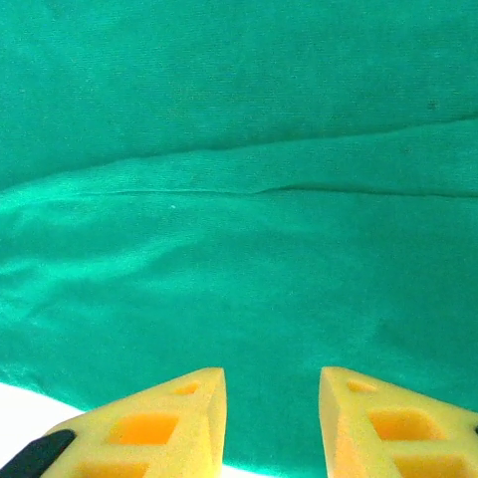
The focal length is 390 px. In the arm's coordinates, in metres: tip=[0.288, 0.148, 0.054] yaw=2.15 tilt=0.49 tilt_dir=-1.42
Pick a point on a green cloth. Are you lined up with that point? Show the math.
Green cloth: at (268, 191)
Going straight down, the gripper lands at: (327, 315)
Gap right in the image ≈ -0.021 m
Gap up in the image ≈ 0.040 m
Image right, in the arm's axes = (cos(yaw), sin(yaw)) = (cos(2.15), sin(2.15)) = (-0.547, 0.837)
Image up, in the arm's axes = (-sin(yaw), cos(yaw)) = (-0.837, -0.547)
Move = gap right × image right + gap up × image up = -0.021 × (-0.547, 0.837) + 0.040 × (-0.837, -0.547) = (-0.022, -0.039) m
Target = tip + move = (0.288, 0.148) + (-0.022, -0.039) = (0.266, 0.109) m
Distance to move = √((-0.022)² + (-0.039)²) = 0.045 m
Lined up (within 0.02 m)? 0.045 ≥ 0.02, so no
